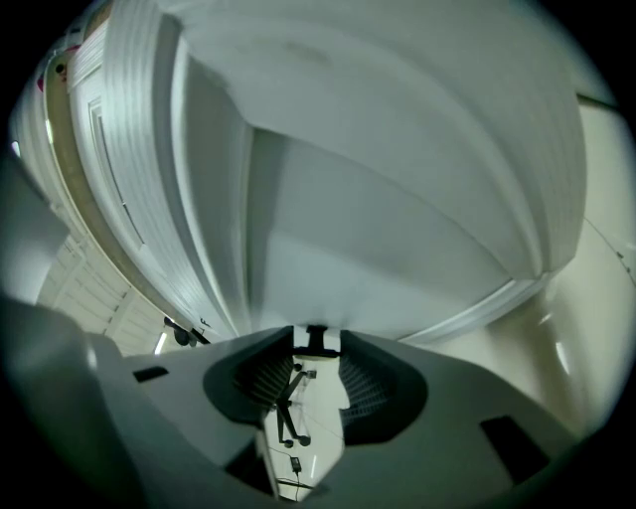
Question: So how far away from us is pixel x=350, y=375 in this picture? (Unit: centimeters) Round it. Reply in plain English.
Answer: Depth: 8 cm.

